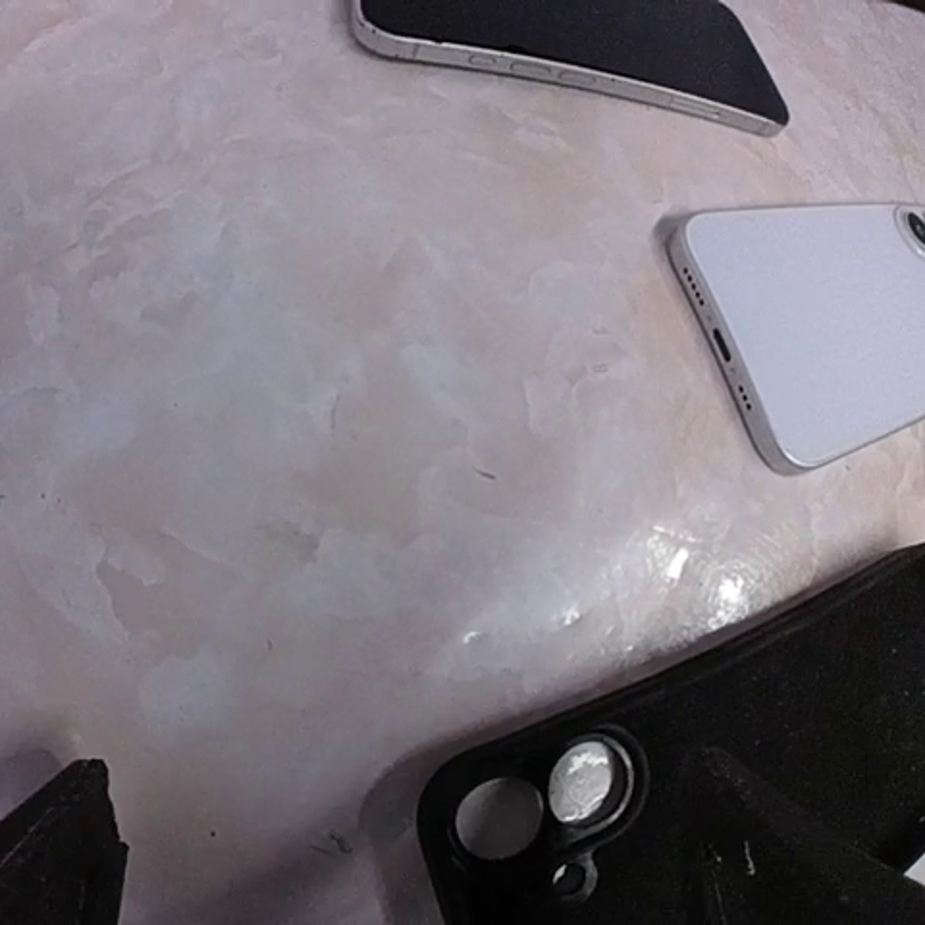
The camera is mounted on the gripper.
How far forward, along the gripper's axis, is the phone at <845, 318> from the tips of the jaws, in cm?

9.5

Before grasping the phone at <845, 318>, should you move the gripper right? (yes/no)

Yes

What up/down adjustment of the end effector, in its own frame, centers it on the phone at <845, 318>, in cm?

5.4 up

